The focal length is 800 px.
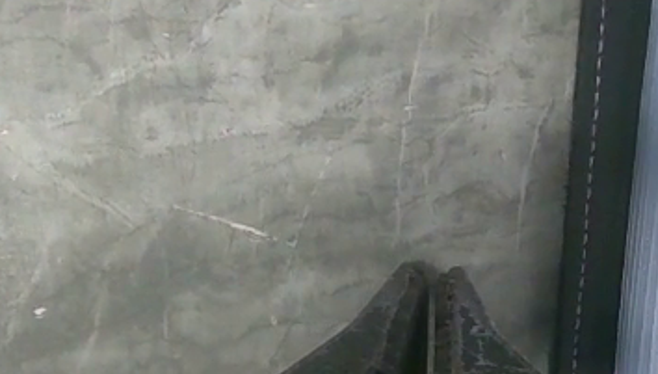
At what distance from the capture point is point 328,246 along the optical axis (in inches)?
5.90

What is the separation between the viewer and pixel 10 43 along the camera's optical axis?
5.46 inches

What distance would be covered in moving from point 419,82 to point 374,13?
14 mm

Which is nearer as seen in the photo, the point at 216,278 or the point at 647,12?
the point at 647,12

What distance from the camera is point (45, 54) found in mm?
139

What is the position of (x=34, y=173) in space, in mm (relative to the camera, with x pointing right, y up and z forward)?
(-49, 2, 145)

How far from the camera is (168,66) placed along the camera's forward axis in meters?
0.140

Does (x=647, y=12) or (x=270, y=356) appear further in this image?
(x=270, y=356)

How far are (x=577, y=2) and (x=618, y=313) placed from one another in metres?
0.057

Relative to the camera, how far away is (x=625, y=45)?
130 mm

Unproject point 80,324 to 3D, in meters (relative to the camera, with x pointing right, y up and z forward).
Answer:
(-0.044, -0.025, 0.154)

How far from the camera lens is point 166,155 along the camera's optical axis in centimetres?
14.4

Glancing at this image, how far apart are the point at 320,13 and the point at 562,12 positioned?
0.138ft

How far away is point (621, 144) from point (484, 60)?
0.028m

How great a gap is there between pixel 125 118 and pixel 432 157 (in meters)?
0.053

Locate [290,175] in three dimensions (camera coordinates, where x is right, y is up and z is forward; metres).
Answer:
(-0.006, 0.002, 0.146)

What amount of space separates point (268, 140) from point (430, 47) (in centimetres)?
3.2

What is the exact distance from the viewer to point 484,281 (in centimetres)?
15.2

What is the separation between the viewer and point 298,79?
14.0 cm

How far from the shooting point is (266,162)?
0.476ft
